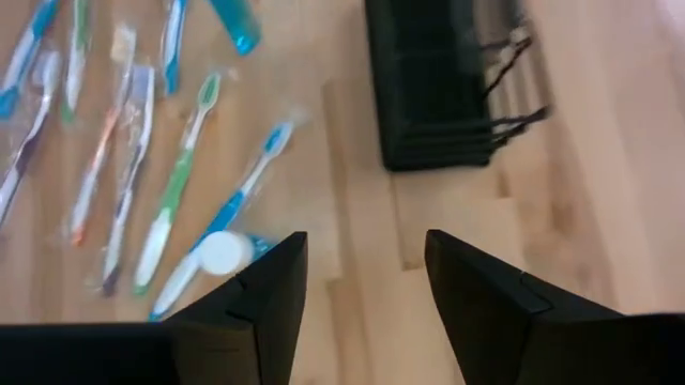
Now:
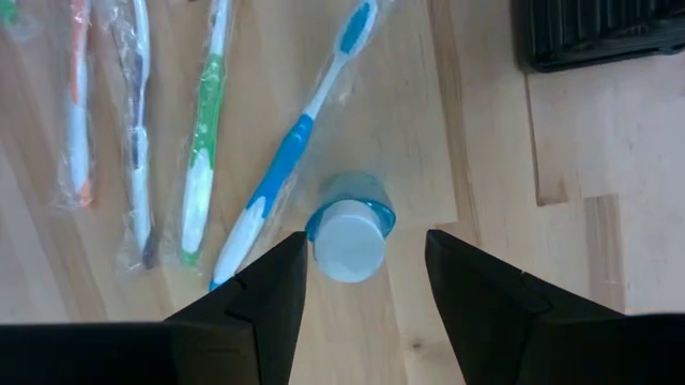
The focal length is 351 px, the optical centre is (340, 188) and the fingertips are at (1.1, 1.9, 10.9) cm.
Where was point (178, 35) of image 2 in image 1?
[167, 136]
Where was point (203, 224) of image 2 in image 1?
[155, 264]
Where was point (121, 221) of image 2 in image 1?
[96, 254]
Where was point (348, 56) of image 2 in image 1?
[272, 154]
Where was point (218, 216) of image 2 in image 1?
[167, 261]
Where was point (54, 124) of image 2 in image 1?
[71, 188]
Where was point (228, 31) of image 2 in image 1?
[198, 137]
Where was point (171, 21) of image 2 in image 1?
[165, 130]
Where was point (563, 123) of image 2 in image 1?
[417, 208]
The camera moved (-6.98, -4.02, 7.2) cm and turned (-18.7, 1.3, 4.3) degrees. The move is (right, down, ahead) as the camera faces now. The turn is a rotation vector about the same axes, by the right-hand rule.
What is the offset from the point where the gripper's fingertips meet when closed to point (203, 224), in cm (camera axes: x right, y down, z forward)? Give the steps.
In image 1: (155, 264)
Lens distortion: small
With the camera's turn undone = (155, 264) rotated by (18.7, -1.3, -4.3) degrees = (151, 162)
Shift in y = 162 - 224 = -62 px
Pixels from centre = 162 - 188 = -26 px
Depth = (focal length * move down - pixels from centre * move ahead) / shift = (351 * (-4.02) - (-26) * 7.2) / (-62) = (-1411.02 - (-187.2)) / (-62) = -1223.82 / (-62) = 19.7 cm
Right of the camera = (x - centre x) * depth / focal length = (203 - 340) * 19.7 / 351 = -7.7 cm
Down from the camera = (y - centre y) * depth / focal length = (224 - 188) * 19.7 / 351 = 2.0 cm
From the fingertips = (right, down, depth) - fingertips = (-7.7, 2.0, 19.7) - (1.1, 1.9, 10.9) = (-8.8, 0.1, 8.8) cm
Between the fingers? no
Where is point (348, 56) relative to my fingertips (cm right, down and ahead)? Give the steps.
In image 1: (272, 154)
Lens distortion: small
With the camera's turn undone = (272, 154) rotated by (18.7, -1.3, -4.3) degrees = (250, 36)
Shift in x = 250 - 348 = -98 px
Pixels from centre = 250 - 340 = -90 px
Depth = (focal length * move right - pixels from centre * move ahead) / shift = (351 * (-6.98) - (-90) * 7.2) / (-98) = (-2449.98 - (-648)) / (-98) = -1801.98 / (-98) = 18.4 cm
Right of the camera = (x - centre x) * depth / focal length = (348 - 340) * 18.4 / 351 = 0.4 cm
Down from the camera = (y - centre y) * depth / focal length = (56 - 188) * 18.4 / 351 = -6.9 cm
From the fingertips = (right, down, depth) - fingertips = (0.4, -6.9, 18.4) - (1.1, 1.9, 10.9) = (-0.7, -8.8, 7.5) cm
Between the fingers? no
